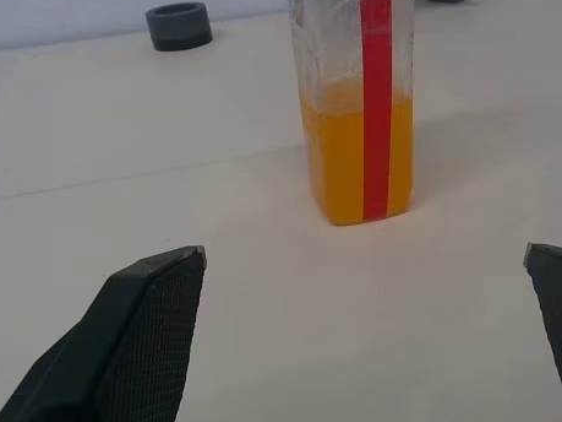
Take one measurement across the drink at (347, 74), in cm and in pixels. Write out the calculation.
Actual size ≈ 4.7 cm
Edges: (296, 74), (412, 74)
Size in the image = 412 - 296 = 116 px
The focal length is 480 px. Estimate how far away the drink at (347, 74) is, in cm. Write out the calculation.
Depth = focal length * actual size / size in the image = 480 * 4.7 / 116 = 19.4 cm
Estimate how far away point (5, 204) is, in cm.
26.5
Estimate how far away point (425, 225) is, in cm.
21.8
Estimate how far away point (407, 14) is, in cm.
17.9
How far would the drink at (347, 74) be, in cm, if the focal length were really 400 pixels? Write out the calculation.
Depth = focal length * actual size / size in the image = 400 * 4.7 / 116 = 16.2 cm
